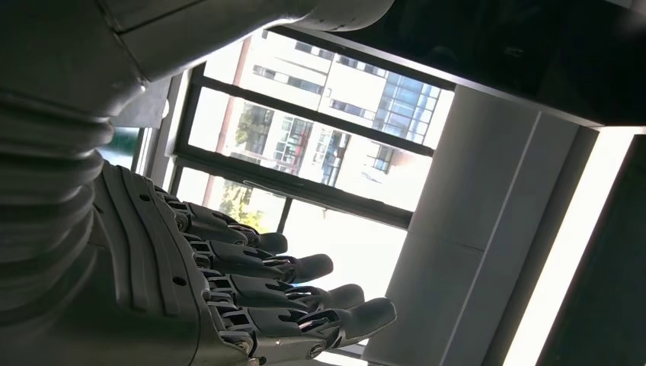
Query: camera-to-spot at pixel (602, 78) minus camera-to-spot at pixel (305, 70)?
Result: About -5.6 feet.
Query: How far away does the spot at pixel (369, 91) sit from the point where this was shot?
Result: About 7.1 feet.
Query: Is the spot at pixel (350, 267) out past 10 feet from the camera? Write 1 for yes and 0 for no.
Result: 0
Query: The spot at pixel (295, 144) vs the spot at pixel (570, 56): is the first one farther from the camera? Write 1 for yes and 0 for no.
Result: 1
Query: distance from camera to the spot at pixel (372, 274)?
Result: About 7.8 feet.
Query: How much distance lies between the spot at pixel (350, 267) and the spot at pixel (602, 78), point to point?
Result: About 6.8 feet.
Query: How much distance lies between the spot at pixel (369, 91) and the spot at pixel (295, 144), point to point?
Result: About 2.0 feet.
